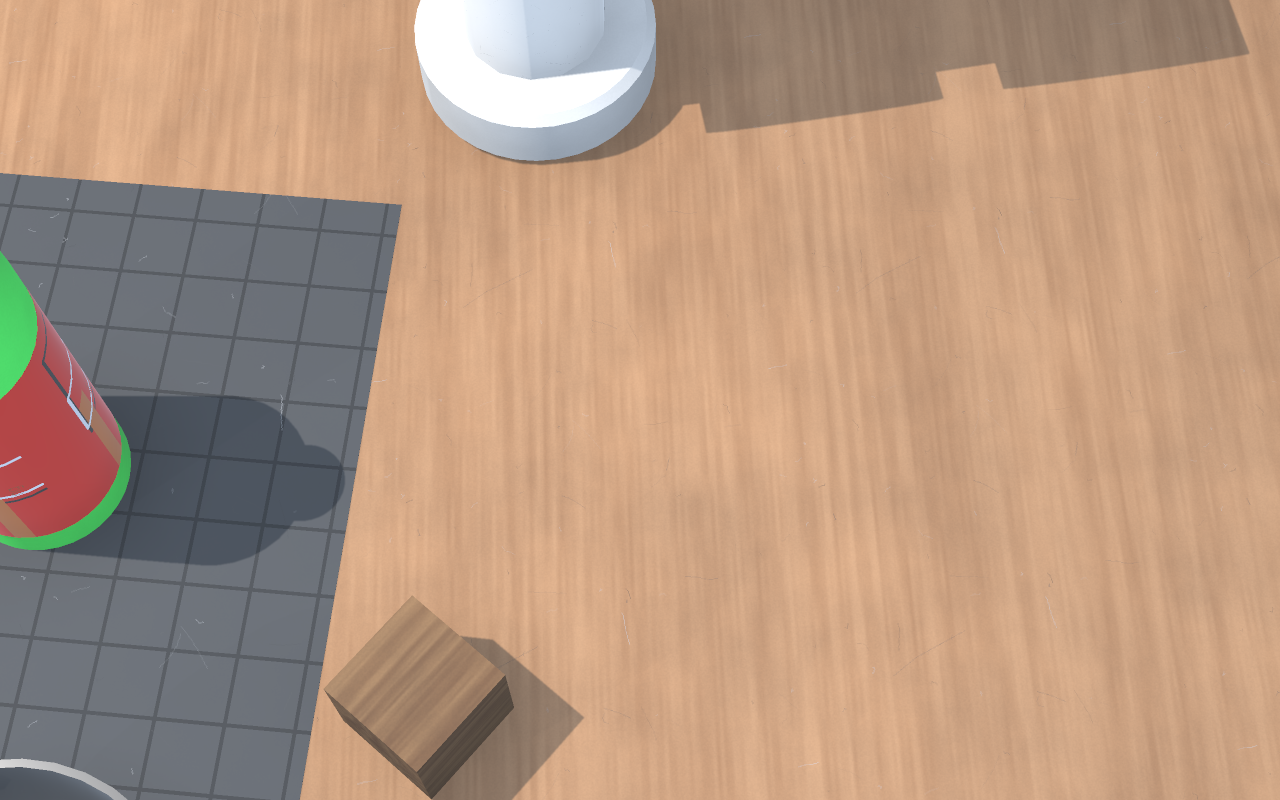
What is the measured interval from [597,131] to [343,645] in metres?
0.25

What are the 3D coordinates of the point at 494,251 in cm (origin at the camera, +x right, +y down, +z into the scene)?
(-6.5, -6.6, 79.5)

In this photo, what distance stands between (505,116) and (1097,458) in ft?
0.96

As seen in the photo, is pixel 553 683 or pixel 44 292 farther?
pixel 44 292

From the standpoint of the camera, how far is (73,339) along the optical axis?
2.551ft

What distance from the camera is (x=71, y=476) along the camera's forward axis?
0.70 m

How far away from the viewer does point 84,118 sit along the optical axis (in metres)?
0.82

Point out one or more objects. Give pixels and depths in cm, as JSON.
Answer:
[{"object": "block", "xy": [421, 696], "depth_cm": 66.3}]

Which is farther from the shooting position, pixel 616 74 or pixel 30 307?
pixel 616 74

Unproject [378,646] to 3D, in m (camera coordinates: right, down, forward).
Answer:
(-0.098, 0.092, 0.671)

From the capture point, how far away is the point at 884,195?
0.81 meters

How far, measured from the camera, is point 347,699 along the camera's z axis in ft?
2.17

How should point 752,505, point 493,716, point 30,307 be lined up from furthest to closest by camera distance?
point 752,505 > point 493,716 > point 30,307

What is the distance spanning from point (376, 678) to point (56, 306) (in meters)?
0.24

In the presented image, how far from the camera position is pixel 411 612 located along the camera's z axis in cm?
67.6

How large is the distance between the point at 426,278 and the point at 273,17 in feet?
0.53

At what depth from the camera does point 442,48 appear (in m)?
0.80

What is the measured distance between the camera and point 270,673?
2.348ft
